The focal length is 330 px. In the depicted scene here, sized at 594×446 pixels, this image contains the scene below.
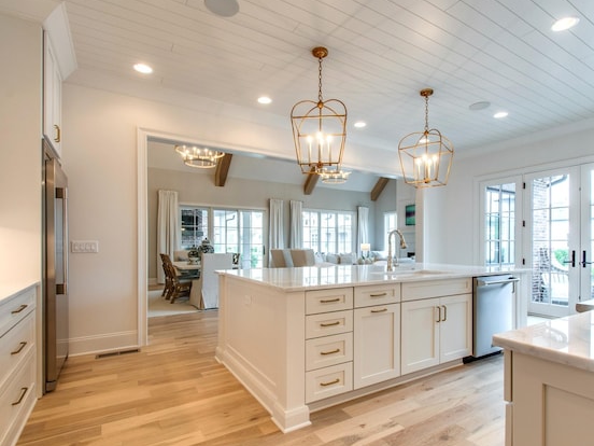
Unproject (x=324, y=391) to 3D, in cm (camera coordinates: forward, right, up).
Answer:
(221, 19, -112)

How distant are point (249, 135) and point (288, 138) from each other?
613 millimetres

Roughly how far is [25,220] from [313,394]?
2320 mm

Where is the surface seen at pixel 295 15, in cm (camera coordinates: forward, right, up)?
(243, -1, 151)

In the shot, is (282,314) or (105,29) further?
(105,29)

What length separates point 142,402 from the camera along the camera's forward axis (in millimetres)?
2411

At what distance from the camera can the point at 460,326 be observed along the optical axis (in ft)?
9.72

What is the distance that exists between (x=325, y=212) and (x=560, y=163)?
7.25 metres

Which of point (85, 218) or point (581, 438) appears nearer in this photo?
point (581, 438)

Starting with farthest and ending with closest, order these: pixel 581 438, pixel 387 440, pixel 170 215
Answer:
pixel 170 215 > pixel 387 440 > pixel 581 438

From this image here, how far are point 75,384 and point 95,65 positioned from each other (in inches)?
112

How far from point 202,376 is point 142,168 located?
86.9 inches

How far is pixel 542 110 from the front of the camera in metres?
4.08

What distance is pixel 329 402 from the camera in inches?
90.2

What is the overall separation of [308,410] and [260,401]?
41cm

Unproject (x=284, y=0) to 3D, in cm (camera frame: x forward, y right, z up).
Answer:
(227, -8, 152)

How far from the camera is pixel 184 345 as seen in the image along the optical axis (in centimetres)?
368

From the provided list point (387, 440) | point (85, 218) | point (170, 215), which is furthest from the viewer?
point (170, 215)

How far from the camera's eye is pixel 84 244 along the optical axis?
3.41m

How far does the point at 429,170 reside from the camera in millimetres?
3536

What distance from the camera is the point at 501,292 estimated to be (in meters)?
3.25

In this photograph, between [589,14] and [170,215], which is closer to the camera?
[589,14]

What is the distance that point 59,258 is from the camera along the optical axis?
8.95 ft
